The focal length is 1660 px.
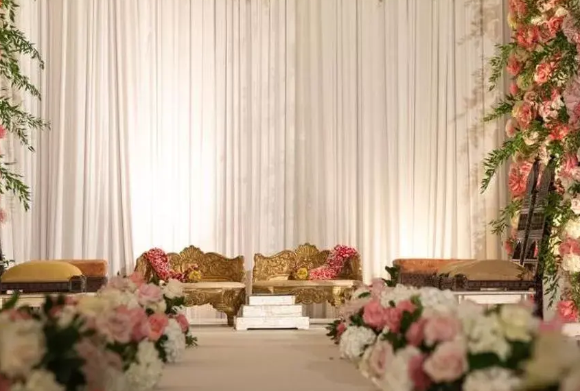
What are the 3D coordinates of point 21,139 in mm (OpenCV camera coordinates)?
(-1843, -384, 11417)

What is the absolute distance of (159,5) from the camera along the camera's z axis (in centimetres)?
1350

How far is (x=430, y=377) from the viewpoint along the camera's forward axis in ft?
14.3

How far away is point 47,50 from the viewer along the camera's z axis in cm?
1331

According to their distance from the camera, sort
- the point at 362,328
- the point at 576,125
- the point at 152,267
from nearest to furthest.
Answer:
the point at 362,328
the point at 576,125
the point at 152,267

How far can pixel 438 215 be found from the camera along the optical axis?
13.5 metres

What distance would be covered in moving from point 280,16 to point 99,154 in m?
1.85

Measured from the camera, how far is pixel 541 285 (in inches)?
414

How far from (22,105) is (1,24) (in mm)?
3295

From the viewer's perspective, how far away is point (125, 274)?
505 inches

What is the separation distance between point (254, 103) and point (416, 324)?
354 inches

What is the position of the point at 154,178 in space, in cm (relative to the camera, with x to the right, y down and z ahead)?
(-110, -14, 1351)

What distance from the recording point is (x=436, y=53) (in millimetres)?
13505

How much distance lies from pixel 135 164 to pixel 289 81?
4.67ft

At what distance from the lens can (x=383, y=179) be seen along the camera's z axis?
1355 cm

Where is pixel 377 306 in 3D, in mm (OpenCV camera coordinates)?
(328, 416, 6299)

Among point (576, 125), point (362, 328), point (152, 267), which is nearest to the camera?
point (362, 328)

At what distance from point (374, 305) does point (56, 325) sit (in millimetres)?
2522

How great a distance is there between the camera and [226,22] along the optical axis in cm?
1358

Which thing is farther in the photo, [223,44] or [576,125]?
[223,44]

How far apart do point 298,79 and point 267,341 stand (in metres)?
4.43

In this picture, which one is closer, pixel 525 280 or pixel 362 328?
pixel 362 328

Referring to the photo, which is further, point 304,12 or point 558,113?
point 304,12
